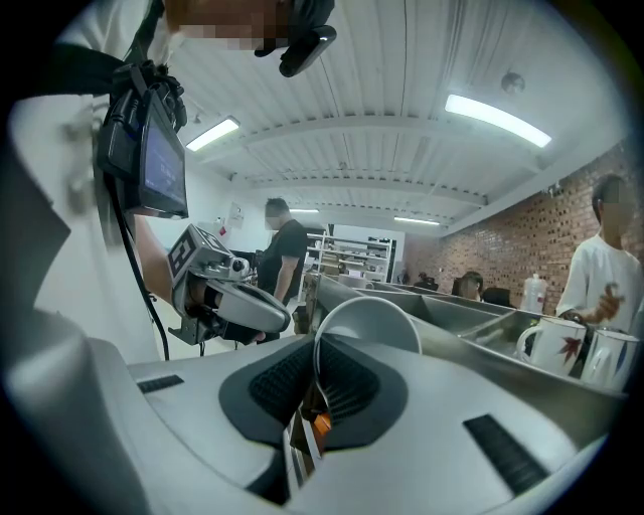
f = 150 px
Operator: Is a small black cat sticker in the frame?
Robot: nope
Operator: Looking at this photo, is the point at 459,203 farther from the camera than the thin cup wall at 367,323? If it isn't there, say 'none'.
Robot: yep
